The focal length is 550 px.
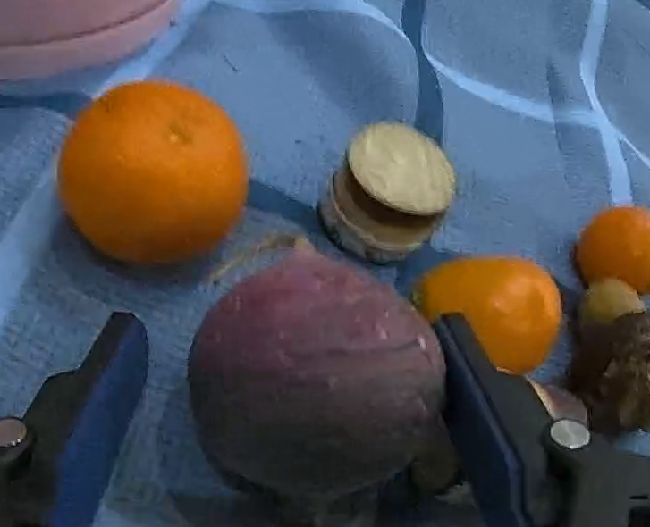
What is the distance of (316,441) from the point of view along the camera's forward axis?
0.280ft

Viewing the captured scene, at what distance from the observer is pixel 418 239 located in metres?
0.152

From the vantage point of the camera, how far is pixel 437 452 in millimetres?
113

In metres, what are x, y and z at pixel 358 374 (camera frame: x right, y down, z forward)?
(0.005, 0.018, 0.086)

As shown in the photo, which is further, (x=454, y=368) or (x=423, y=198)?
(x=423, y=198)

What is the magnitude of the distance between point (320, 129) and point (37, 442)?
140 millimetres

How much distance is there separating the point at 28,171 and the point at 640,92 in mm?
295

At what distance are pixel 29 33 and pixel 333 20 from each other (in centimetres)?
11.8

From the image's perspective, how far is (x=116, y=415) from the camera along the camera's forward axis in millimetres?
92

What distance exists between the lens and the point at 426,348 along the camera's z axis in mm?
95

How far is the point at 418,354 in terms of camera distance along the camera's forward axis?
0.092m

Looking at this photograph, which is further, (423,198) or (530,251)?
(530,251)

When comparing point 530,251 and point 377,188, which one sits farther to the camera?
point 530,251

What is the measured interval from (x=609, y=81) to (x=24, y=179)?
276 mm

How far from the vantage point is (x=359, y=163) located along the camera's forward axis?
0.471 ft

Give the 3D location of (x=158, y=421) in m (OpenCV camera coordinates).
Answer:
(-0.036, 0.036, 0.115)

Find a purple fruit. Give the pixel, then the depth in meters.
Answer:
(314,372), 0.085 meters

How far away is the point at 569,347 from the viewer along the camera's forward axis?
16.7cm
